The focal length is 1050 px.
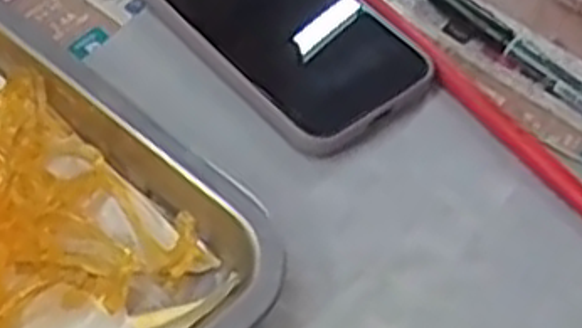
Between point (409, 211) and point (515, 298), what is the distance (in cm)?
5.2

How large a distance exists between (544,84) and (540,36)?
3.5cm

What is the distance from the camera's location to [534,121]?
1.534 feet

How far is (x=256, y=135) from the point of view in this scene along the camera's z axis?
1.415 feet

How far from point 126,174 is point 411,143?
0.121 m

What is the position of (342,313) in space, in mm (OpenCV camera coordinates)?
(18, 54, 384)

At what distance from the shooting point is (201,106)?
0.436m

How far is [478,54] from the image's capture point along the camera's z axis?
48.2 cm

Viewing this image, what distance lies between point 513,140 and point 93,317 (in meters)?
0.192

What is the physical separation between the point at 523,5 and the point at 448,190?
0.407ft

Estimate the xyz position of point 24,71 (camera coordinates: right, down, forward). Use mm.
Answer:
(-108, -38, 417)

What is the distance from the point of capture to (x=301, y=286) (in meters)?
0.388

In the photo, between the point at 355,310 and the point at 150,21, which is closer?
the point at 355,310

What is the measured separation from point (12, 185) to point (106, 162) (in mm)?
55

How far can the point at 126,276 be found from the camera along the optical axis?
0.369m

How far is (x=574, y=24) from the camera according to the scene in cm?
50.5

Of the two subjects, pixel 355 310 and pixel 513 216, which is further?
pixel 513 216

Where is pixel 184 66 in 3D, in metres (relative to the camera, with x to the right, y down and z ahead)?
(-0.046, -0.042, 0.448)

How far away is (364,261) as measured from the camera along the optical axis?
40.3cm

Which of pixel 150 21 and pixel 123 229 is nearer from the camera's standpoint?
pixel 123 229

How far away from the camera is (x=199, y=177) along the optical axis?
0.392 metres
